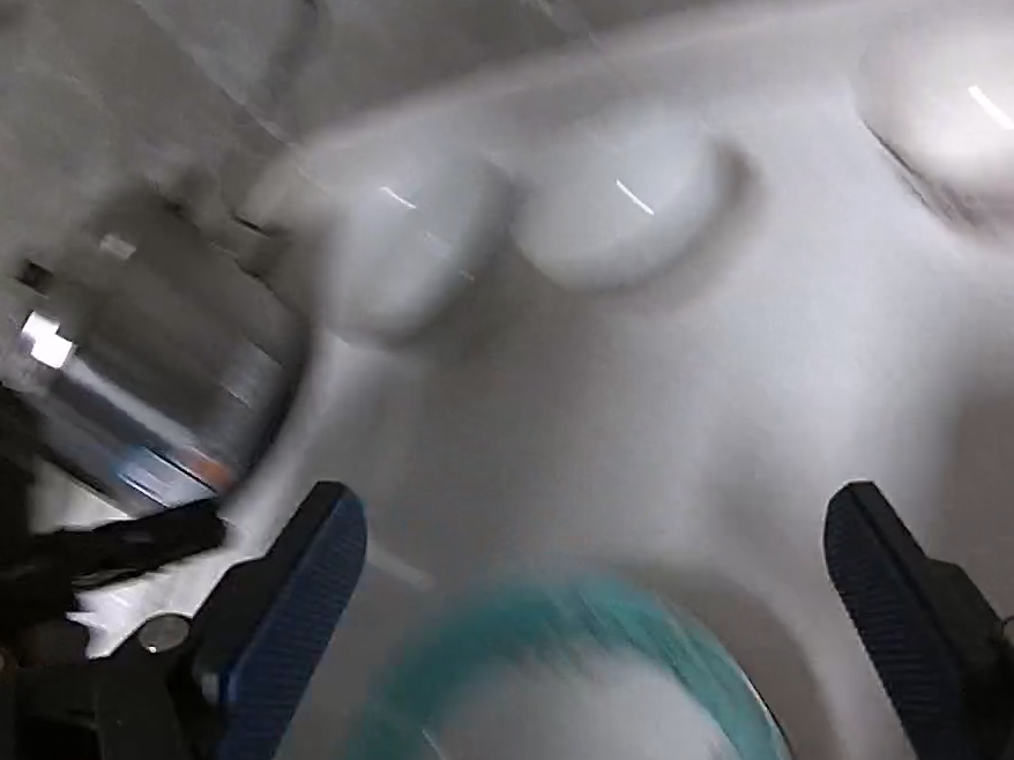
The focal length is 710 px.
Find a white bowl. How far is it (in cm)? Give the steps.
Location: (624, 196)
Opposite edges: (536, 265), (706, 130)
Size in the image = sqrt((706 - 536)^2 + (265 - 130)^2) = 217 px
Real size: about 11.4 cm
Depth = focal length * real size / size in the image = 710 * 11.4 / 217 = 37.3 cm
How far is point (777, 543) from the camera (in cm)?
26.4
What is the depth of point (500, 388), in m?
0.411
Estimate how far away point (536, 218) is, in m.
0.393
